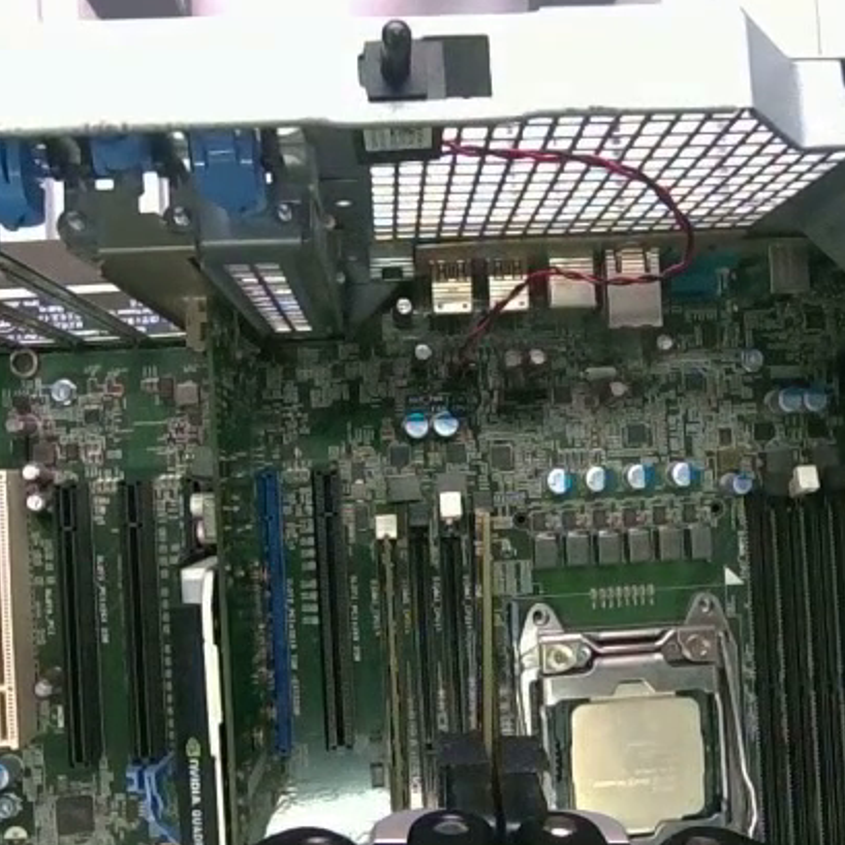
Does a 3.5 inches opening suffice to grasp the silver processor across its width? yes
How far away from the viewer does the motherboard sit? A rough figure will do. 11 inches
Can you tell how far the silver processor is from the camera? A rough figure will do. 10 inches
